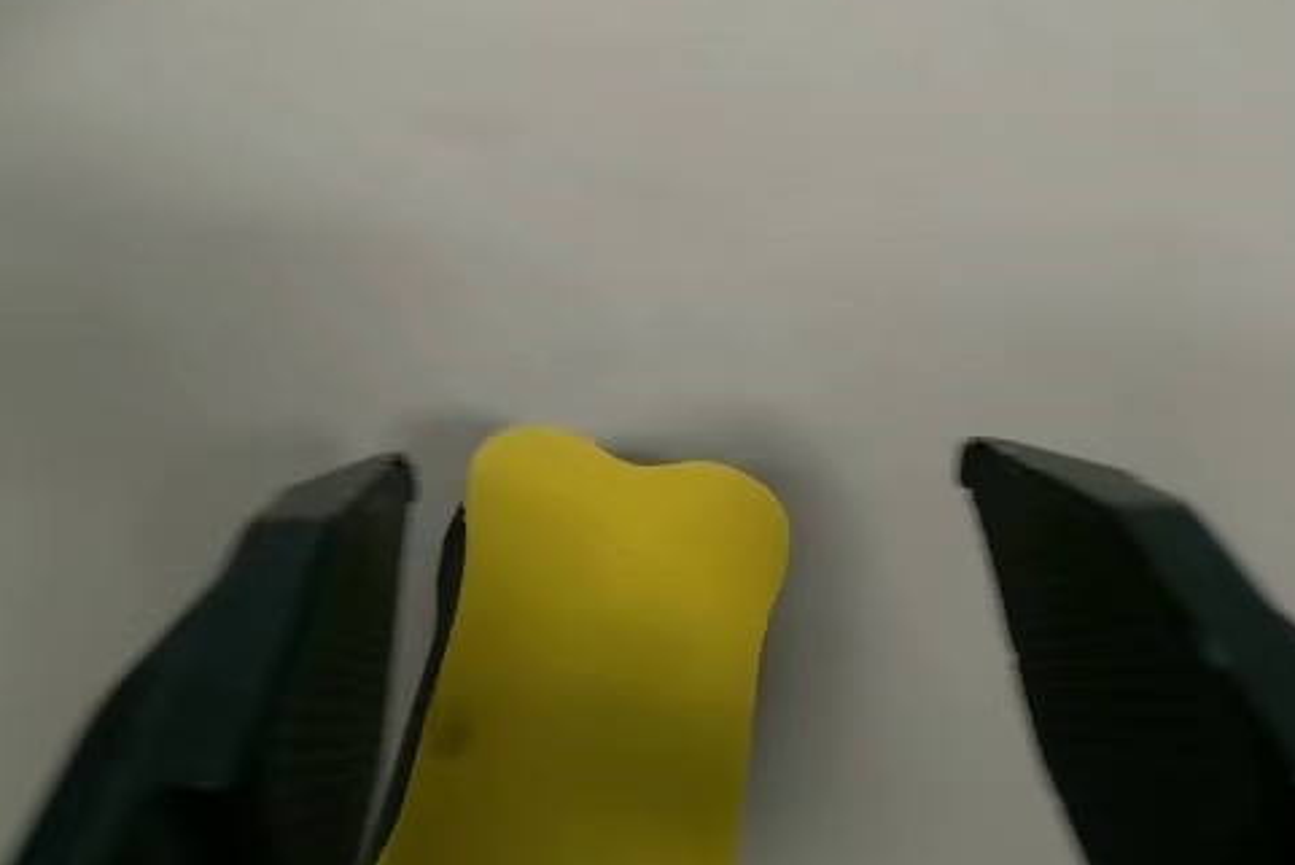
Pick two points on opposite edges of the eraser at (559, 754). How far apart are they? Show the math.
True size: about 3.4 cm
Edges: (424, 727), (744, 791)
Size in pixels = sqrt((744 - 424)^2 + (791 - 727)^2) = 326 px
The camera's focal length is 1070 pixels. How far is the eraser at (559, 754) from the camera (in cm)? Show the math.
Depth = focal length * true size / size in pixels = 1070 * 3.4 / 326 = 11.2 cm
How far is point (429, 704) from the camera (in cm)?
11.8
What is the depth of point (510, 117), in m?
0.166
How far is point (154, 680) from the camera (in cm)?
6.5
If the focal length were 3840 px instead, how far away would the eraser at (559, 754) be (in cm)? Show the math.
Depth = focal length * true size / size in pixels = 3840 * 3.4 / 326 = 40.0 cm
